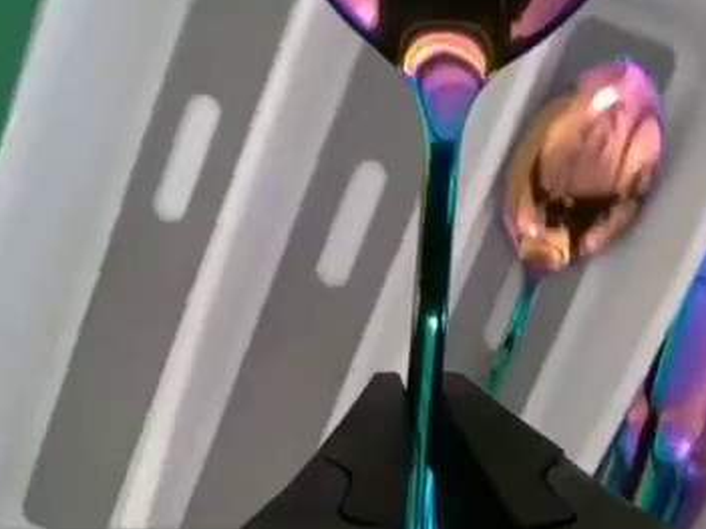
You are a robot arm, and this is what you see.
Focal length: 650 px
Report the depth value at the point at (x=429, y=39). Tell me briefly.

The point at (x=429, y=39) sits about 8.6 cm away.

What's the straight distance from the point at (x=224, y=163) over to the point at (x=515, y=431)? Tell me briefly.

About 15.4 cm, straight-line.

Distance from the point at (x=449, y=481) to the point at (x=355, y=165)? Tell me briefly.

14.1 cm

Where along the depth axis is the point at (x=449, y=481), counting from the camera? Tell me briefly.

Maybe 8.2 cm.

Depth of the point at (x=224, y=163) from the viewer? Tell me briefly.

Its depth is about 21.2 cm.

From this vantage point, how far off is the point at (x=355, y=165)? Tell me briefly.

Approximately 21.0 cm.

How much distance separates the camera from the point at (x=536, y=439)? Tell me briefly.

About 7.8 cm.

